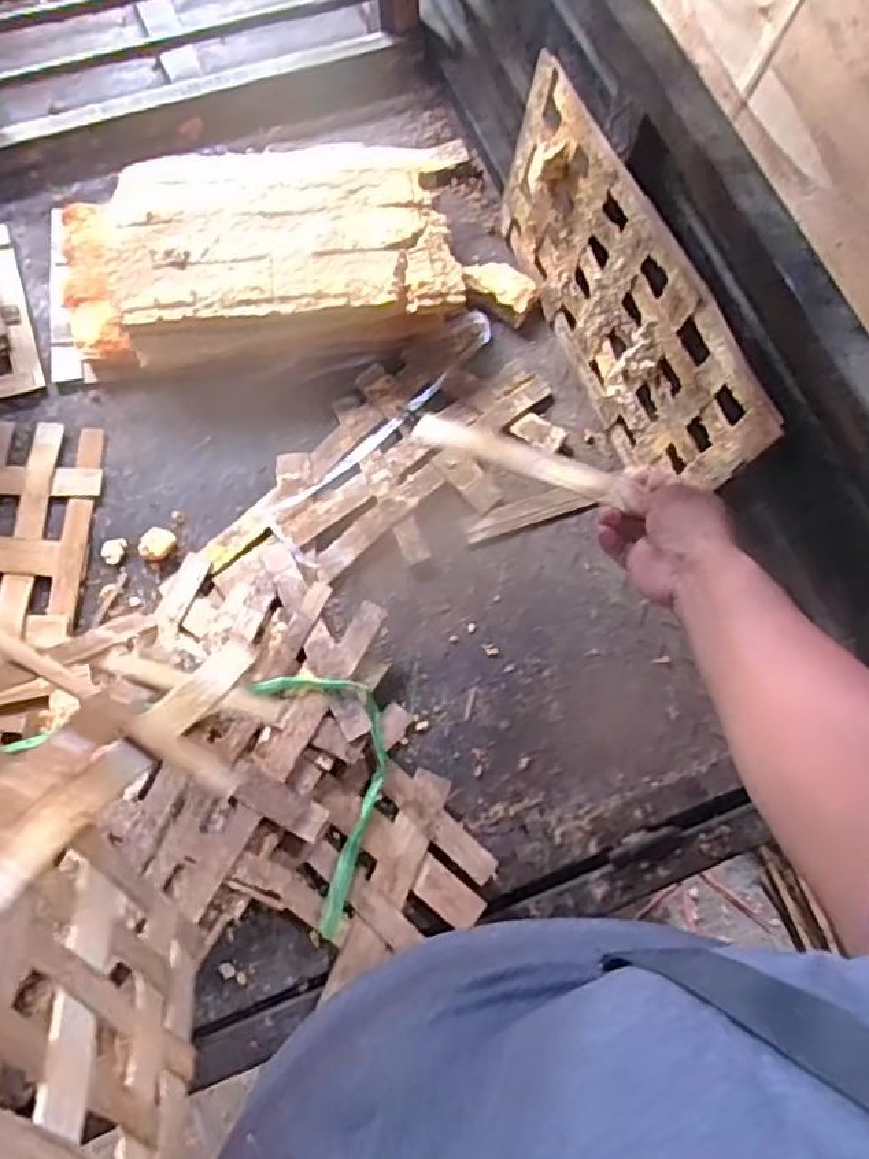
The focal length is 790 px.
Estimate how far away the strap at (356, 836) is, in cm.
73.7
